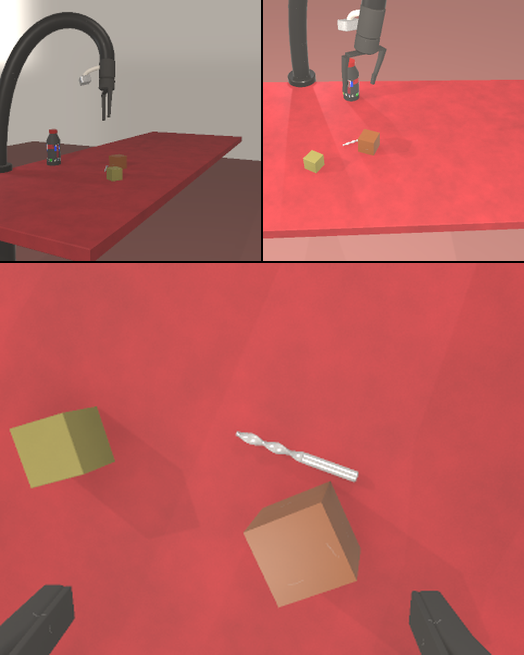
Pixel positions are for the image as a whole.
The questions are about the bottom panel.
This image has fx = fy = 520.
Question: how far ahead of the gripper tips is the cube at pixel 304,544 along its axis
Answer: 12.5 centimetres

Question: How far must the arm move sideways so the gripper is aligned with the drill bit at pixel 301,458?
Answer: Right by 2.0 centimetres

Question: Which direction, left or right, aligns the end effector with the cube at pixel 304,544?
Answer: Right

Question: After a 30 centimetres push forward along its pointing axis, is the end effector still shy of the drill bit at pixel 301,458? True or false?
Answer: False

